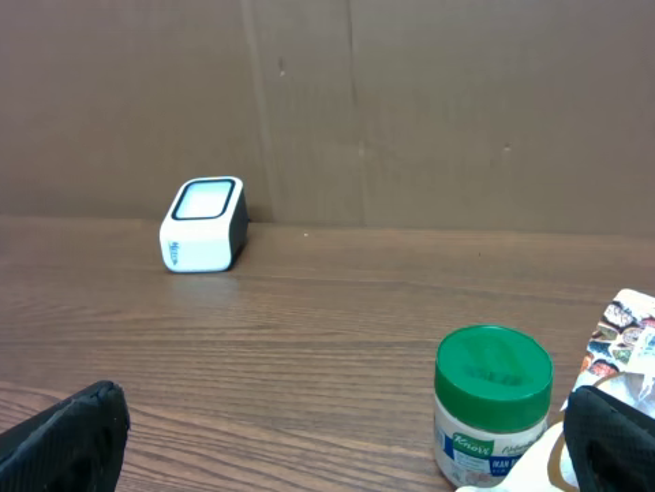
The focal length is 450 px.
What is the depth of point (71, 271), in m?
0.589
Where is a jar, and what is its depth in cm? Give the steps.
Location: (493, 364)
Endpoints: (435, 405), (549, 405)
Apparent size = 549 - 435 = 114 px
Actual size ≈ 6.0 cm
Depth = focal length × actual size / apparent size = 450 × 6.0 / 114 = 23.7 cm
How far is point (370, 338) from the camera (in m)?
0.412
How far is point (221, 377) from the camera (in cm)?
37.8
